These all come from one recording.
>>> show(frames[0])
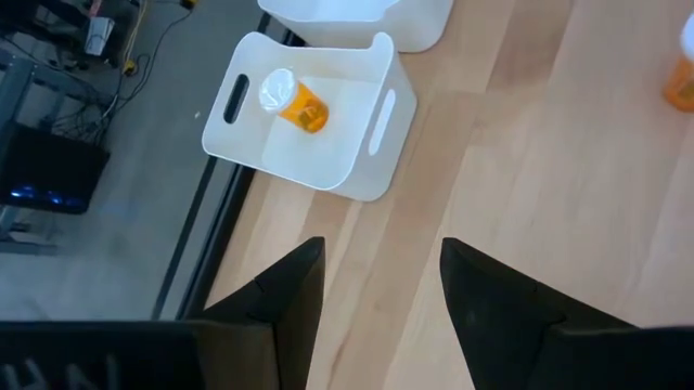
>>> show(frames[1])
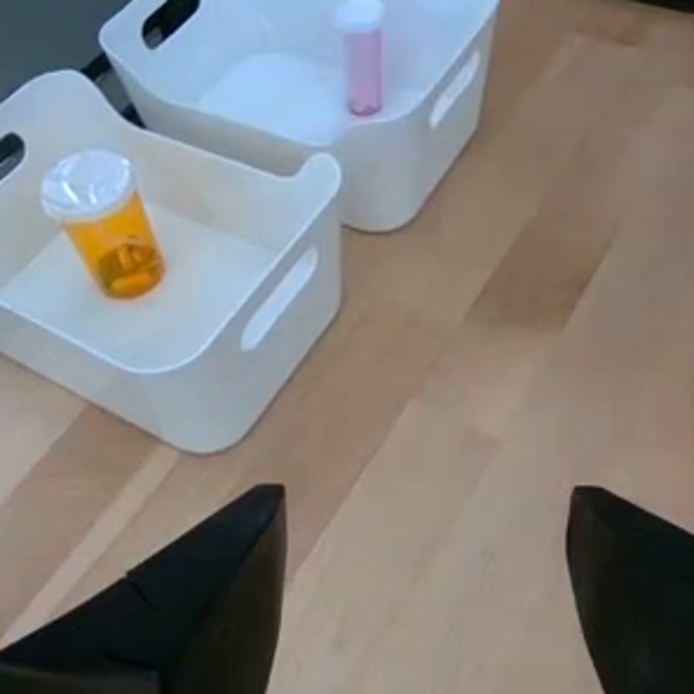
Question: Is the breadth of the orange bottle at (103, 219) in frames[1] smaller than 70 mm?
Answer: yes

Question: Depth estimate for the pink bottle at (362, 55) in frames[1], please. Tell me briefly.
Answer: Maybe 449 mm.

